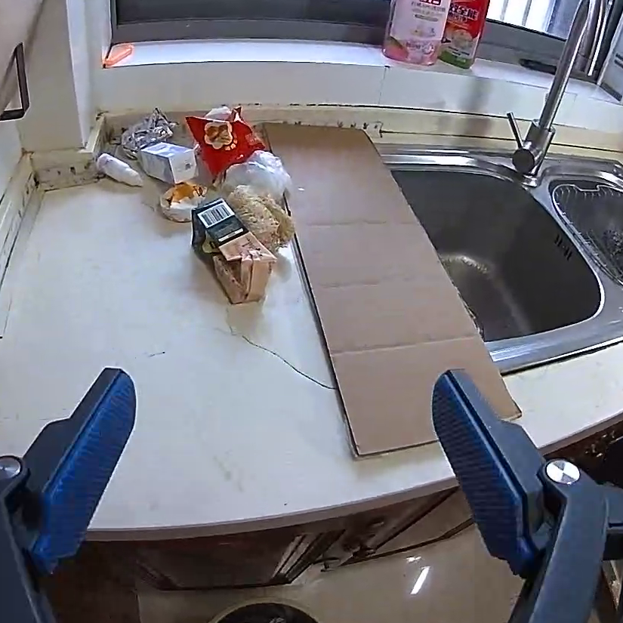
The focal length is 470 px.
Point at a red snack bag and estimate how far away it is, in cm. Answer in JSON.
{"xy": [223, 143], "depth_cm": 53.7}
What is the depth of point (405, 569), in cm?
85.8
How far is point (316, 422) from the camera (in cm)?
36.3
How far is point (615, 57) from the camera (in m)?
0.779
